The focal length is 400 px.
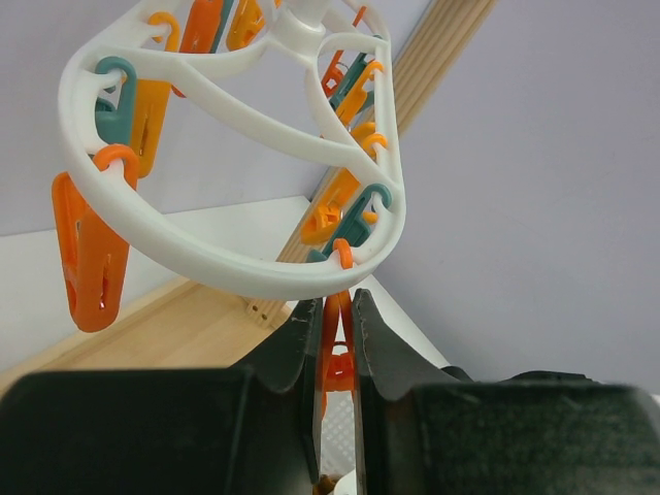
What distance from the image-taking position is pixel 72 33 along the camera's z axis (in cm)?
43.7

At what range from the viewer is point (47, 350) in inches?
17.83

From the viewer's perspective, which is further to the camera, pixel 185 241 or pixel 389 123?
pixel 389 123

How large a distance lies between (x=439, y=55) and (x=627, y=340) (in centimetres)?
62.6

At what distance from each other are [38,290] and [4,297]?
0.036m

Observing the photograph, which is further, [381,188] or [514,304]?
[514,304]

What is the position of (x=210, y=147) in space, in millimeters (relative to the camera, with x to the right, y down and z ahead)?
(-217, -174, 700)

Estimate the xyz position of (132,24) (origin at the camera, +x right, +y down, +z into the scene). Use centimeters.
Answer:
(-7.9, -8.7, 15.5)

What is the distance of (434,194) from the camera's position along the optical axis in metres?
0.872

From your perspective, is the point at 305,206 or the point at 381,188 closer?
the point at 381,188

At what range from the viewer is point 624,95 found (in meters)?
0.637

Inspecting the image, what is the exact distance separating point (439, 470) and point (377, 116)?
202mm

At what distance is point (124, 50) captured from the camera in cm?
13.8

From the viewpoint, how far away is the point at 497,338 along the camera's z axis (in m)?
0.852

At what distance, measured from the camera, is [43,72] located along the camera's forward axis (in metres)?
0.448

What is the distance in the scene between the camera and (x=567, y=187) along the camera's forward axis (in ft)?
2.342

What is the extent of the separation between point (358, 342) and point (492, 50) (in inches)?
31.75

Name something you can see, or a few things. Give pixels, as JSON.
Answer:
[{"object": "orange peg", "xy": [334, 351]}, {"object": "hanger", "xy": [206, 258]}]
